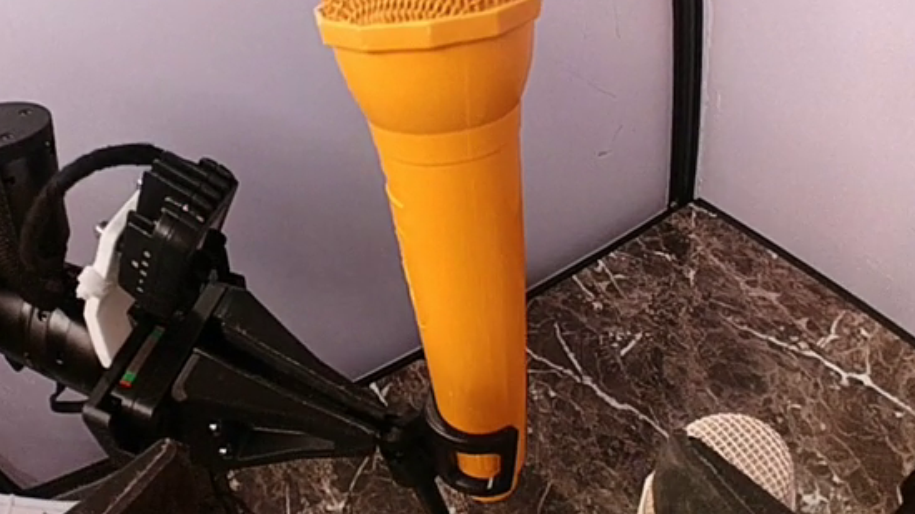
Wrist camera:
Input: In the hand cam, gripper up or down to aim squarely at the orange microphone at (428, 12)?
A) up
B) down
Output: A
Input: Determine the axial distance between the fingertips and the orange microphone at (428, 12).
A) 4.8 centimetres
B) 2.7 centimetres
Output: A
